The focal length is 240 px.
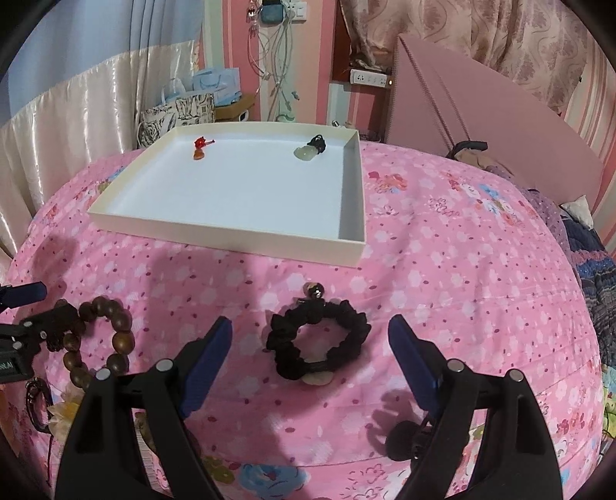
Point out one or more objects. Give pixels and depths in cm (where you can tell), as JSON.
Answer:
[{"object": "black braided bracelet", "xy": [317, 339]}, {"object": "red-orange pendant", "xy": [200, 148], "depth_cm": 33.2}, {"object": "white tray", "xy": [231, 235], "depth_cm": 19.4}, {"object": "pink board", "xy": [481, 112], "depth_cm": 67.2}]

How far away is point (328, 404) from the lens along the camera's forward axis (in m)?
0.13

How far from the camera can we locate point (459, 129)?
0.74m

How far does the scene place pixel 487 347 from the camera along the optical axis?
0.15 m

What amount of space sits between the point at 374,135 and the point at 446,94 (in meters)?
0.38

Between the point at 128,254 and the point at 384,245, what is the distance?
0.891 feet

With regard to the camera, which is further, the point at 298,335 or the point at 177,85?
the point at 177,85

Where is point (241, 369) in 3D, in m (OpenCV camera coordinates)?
(-0.047, 0.081, 0.147)

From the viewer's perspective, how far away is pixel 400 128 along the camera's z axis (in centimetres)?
77.5

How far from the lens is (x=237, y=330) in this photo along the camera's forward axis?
165mm

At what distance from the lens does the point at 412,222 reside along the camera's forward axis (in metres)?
0.24

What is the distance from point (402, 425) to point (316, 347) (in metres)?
0.09

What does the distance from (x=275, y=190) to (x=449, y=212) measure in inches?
8.55

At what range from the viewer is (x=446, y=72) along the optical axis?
59.9 cm

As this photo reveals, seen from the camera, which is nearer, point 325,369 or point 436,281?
point 325,369

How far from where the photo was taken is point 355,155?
303 millimetres

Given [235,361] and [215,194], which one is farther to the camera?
[215,194]

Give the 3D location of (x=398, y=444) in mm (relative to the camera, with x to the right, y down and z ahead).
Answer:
(60, 129, 111)
